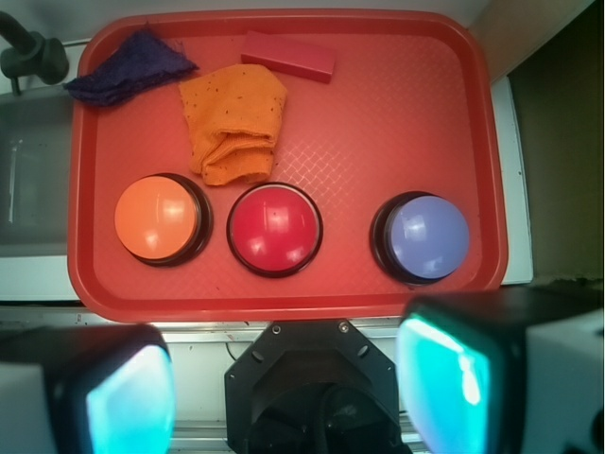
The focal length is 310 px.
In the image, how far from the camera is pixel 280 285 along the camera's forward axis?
29.1 centimetres

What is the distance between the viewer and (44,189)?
30.7cm

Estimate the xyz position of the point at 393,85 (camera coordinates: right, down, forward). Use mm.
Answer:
(109, -150, 313)

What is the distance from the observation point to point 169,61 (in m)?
0.300

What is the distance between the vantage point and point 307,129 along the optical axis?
0.308m

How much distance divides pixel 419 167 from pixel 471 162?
56 mm

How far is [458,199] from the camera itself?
30.4cm

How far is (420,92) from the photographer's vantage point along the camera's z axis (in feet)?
1.028

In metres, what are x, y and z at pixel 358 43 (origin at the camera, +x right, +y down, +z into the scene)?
(0.075, -0.198, 0.318)

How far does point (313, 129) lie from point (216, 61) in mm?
123

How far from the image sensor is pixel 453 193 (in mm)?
304

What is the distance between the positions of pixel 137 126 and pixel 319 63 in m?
0.192

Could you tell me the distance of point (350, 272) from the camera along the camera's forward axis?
294mm

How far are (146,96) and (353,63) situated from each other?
0.700 ft
